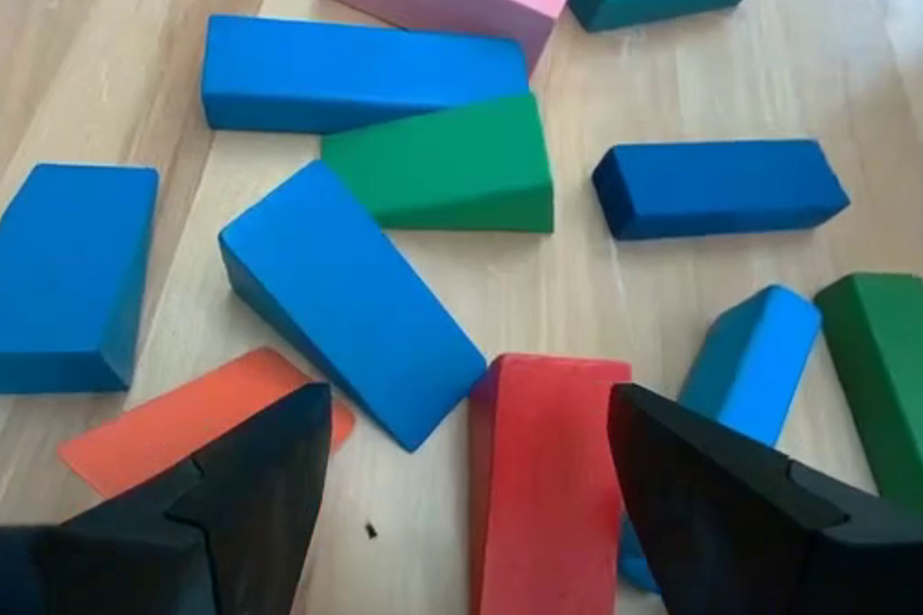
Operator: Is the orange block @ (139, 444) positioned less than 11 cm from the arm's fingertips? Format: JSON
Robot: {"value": true}
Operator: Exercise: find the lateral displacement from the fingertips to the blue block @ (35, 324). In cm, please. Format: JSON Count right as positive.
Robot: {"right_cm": -8.1}
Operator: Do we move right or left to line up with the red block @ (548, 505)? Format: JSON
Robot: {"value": "right"}
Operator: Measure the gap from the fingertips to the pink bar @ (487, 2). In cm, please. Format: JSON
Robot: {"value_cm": 12.1}
